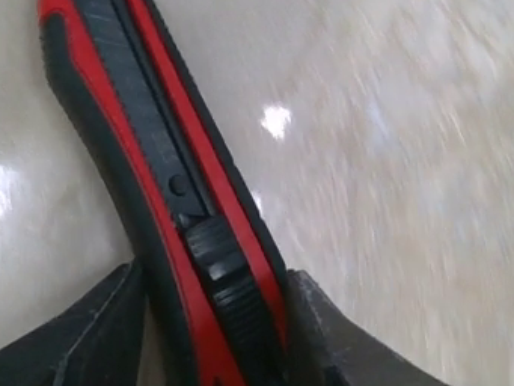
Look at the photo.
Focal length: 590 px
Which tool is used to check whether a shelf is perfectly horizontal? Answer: A spirit level
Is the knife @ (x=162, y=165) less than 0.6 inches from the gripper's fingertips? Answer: no
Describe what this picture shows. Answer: A utility knife is held between dark gripper fingers above a shiny, pale beige surface.
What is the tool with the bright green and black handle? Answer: It's red and black, a utility knife.
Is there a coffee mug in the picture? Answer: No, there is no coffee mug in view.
